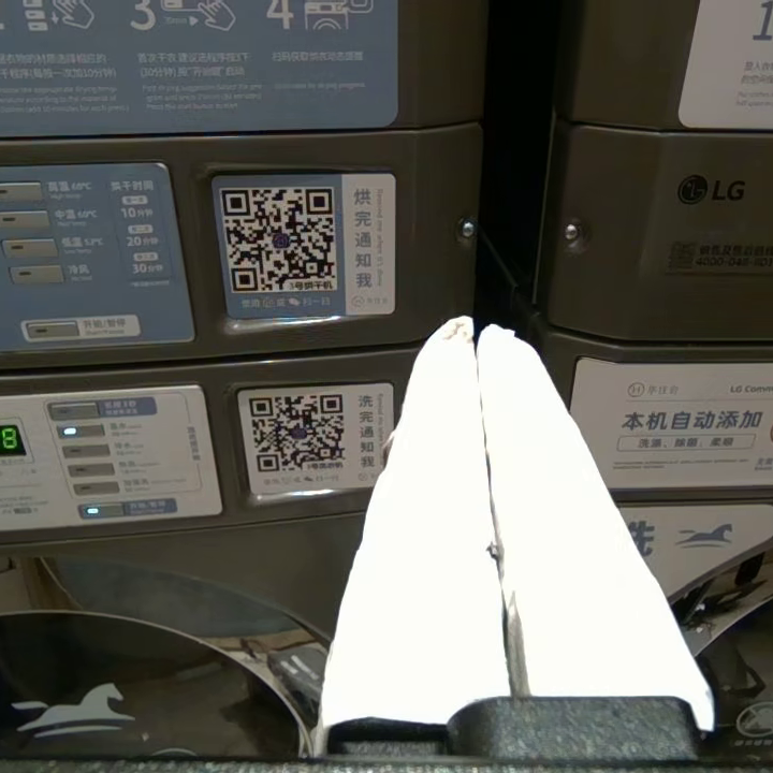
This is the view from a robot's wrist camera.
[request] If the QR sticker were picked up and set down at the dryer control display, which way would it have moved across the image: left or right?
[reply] left
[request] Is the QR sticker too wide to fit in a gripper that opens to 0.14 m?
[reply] no
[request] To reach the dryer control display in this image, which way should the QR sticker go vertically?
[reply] down
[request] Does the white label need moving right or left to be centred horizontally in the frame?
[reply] left
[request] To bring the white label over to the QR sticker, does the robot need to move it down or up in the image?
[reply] up
